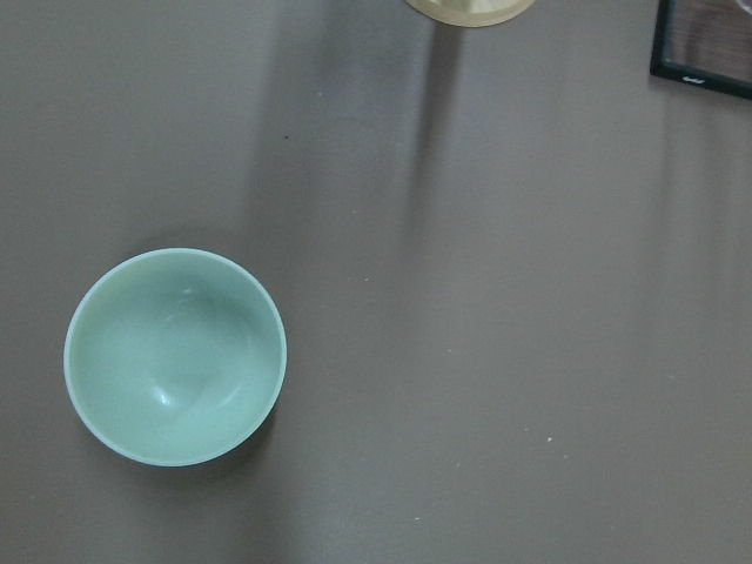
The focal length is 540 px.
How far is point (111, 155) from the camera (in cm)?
40.3
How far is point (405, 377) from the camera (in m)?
0.41
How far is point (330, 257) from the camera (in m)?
0.41
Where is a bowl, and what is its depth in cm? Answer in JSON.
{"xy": [176, 353], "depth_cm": 38.6}
